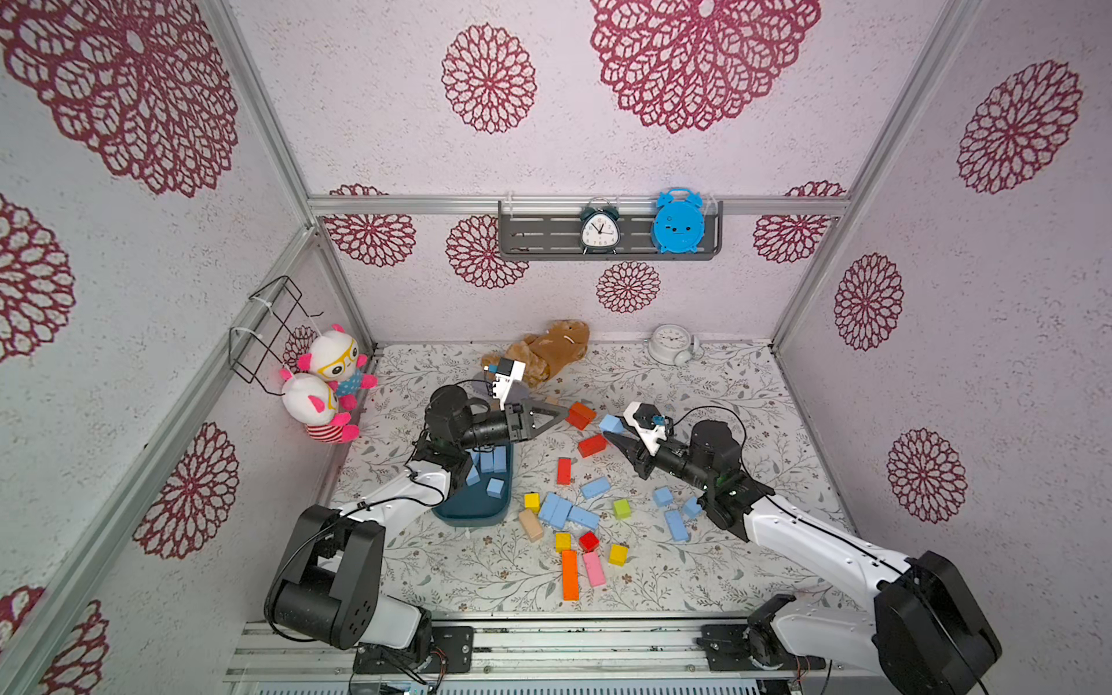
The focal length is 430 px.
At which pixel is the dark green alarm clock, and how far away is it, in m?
(600, 236), 0.918 m
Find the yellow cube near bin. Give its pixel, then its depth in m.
(531, 500), 0.918 m
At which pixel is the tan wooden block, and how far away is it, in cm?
(529, 520), 88.9 cm
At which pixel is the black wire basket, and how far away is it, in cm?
(267, 319), 79.8 cm
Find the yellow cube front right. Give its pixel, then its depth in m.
(618, 554), 0.846 m
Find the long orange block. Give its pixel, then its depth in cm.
(570, 558), 85.8 cm
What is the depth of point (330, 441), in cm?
95.2
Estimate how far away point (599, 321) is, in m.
1.236
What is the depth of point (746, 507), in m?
0.598
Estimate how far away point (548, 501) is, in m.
0.929
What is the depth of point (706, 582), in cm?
83.2
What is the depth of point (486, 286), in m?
1.138
